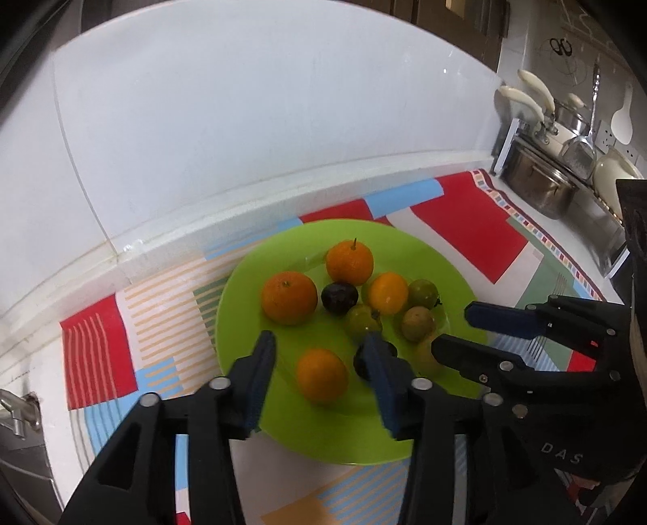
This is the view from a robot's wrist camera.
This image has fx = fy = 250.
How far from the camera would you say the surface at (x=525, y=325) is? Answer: 10.6 cm
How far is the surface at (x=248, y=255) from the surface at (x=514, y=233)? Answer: 39.3 cm
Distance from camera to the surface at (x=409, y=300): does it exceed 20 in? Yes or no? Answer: no
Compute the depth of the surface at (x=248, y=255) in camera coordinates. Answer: 21.2 cm
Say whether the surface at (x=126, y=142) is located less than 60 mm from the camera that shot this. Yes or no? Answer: no
